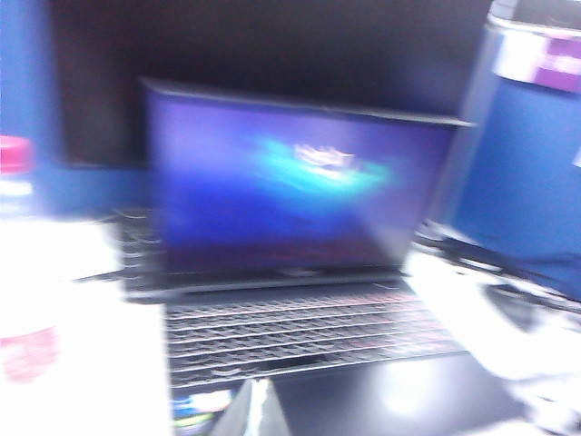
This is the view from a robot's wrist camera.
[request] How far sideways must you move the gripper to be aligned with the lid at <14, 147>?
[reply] Left 178 millimeters
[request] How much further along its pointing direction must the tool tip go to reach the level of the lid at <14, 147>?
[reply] ~193 millimeters
